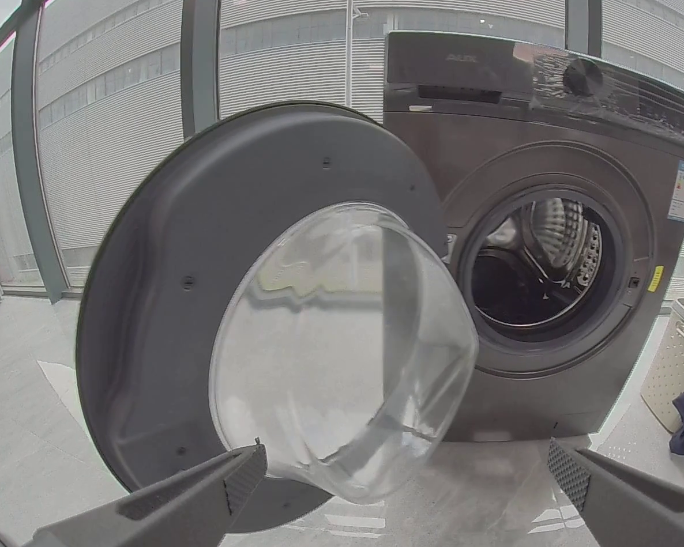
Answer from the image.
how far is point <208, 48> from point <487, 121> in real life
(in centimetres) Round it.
~121 centimetres
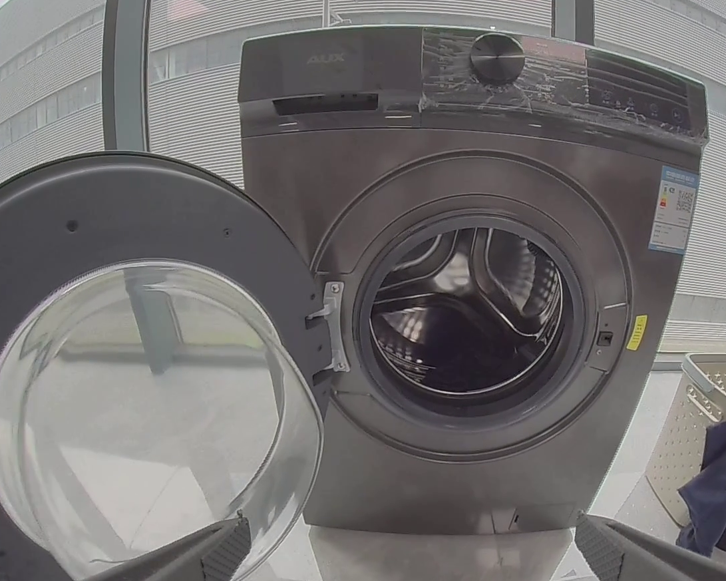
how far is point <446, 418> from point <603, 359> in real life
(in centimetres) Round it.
~25 centimetres
